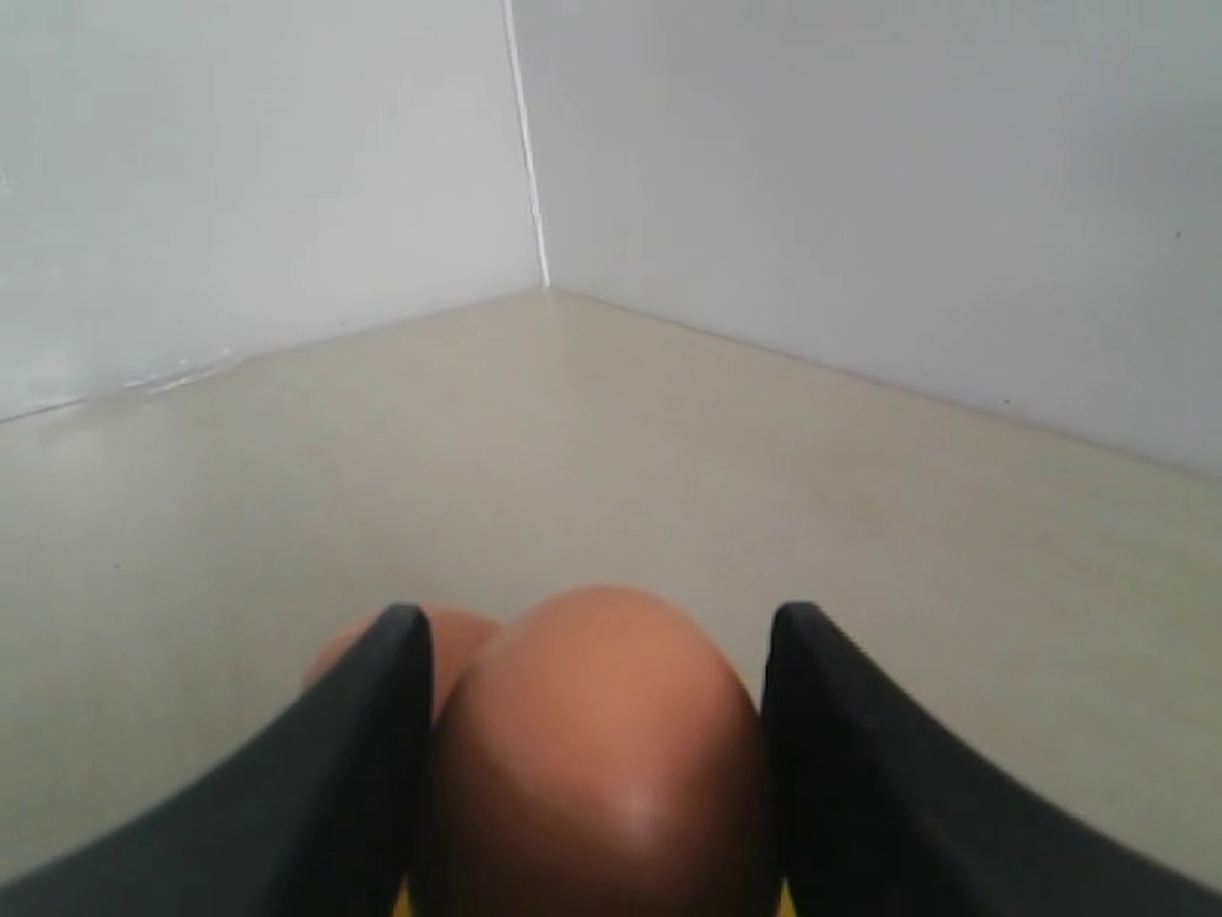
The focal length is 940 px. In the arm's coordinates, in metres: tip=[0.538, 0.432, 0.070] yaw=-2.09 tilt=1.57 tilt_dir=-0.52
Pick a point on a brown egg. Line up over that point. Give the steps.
Brown egg: at (602, 746)
Going straight down, the gripper lands: below the picture
Gap right in the picture ≈ 0.000 m
Gap up in the picture ≈ -0.026 m, ignoring height (the point only appears above the landing spot because of the viewpoint)
Picture right, in the arm's axes = (cos(yaw), sin(yaw)) = (cos(-2.09), sin(-2.09)) = (-0.496, -0.868)
Picture up, in the arm's axes = (-sin(yaw), cos(yaw)) = (0.868, -0.496)
Move = gap right * picture right + gap up * picture up = 0.000 * (-0.496, -0.868) + (-0.026) * (0.868, -0.496) = (-0.023, 0.013) m
Goal = tip + move = (0.538, 0.432) + (-0.023, 0.013) = (0.515, 0.445) m
Distance to move = sqrt((-0.023)^2 + 0.013^2) = 0.026 m
Already lined up (within 0.02 m)? 0.026 >= 0.02, so no
